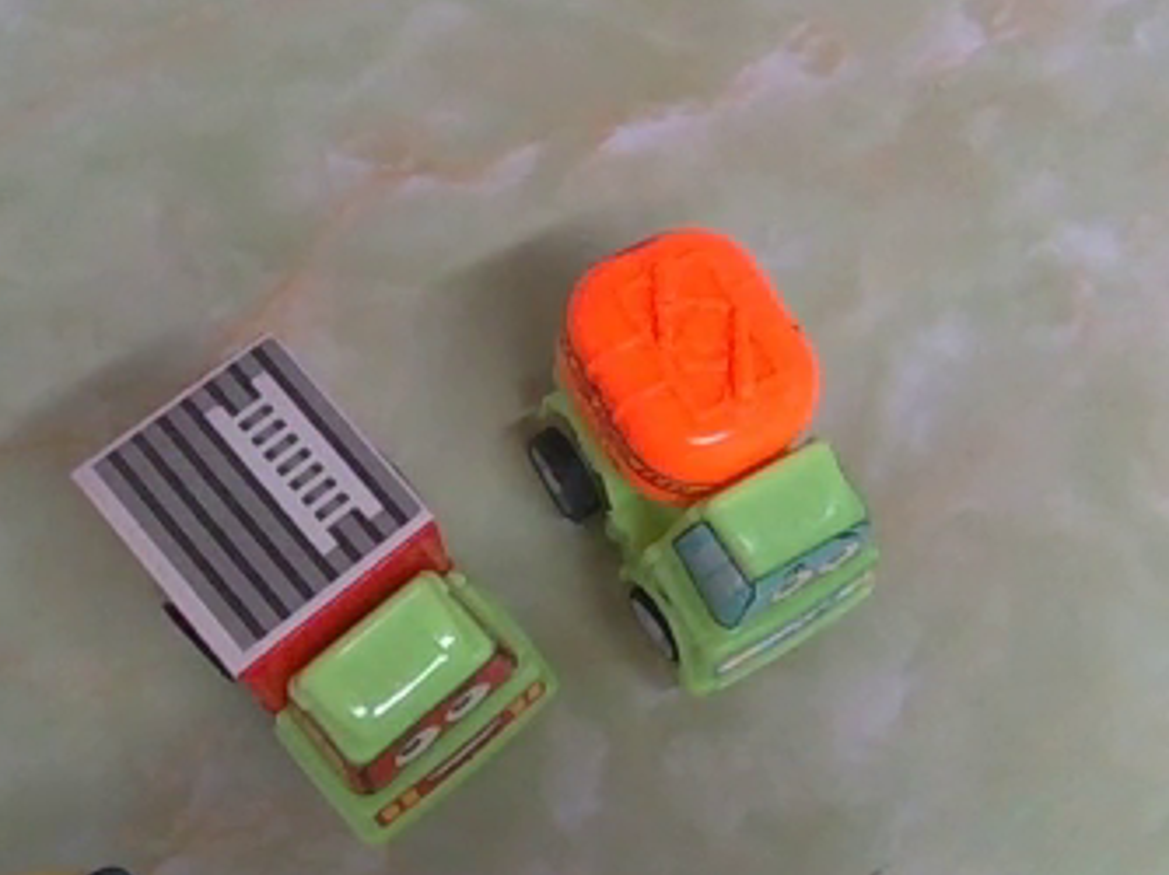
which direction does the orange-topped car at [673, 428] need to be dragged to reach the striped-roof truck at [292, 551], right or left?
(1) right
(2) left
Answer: 2
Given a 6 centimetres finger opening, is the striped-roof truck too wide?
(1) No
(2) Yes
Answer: 1
